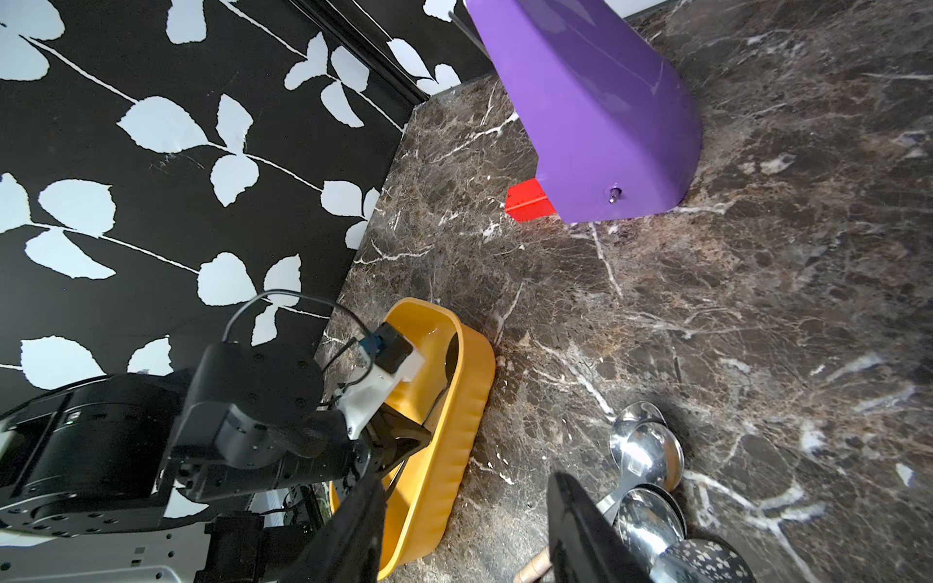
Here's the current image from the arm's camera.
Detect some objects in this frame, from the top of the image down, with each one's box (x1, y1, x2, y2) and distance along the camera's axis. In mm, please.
1. purple metal container: [466, 0, 702, 223], 212 mm
2. red plastic object: [505, 178, 556, 222], 338 mm
3. metal ladle: [609, 401, 667, 467], 224 mm
4. metal ladle: [513, 421, 684, 583], 202 mm
5. metal ladle: [617, 484, 686, 574], 206 mm

